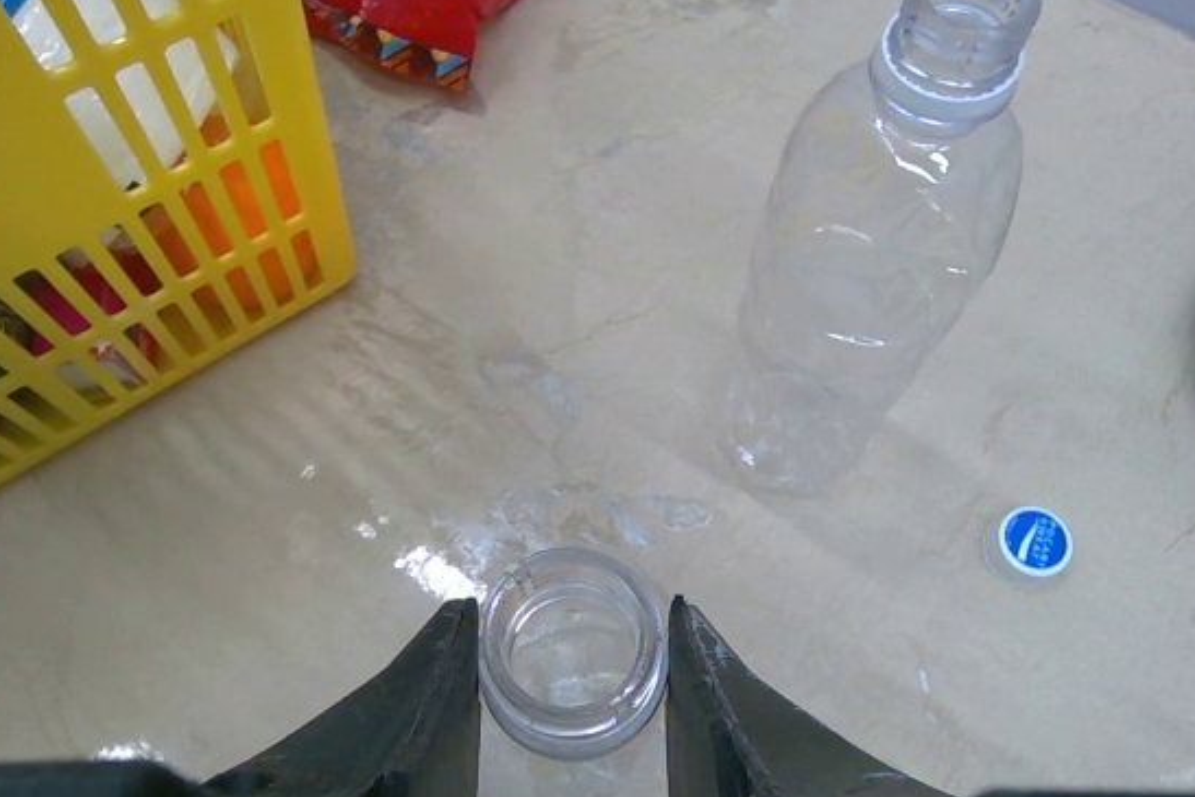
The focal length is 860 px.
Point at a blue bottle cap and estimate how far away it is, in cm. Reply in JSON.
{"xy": [1030, 549], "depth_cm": 33.7}
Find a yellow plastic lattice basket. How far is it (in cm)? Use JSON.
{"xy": [108, 201], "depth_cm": 26.7}
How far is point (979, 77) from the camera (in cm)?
18.2
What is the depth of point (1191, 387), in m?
0.375
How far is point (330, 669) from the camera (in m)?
0.339
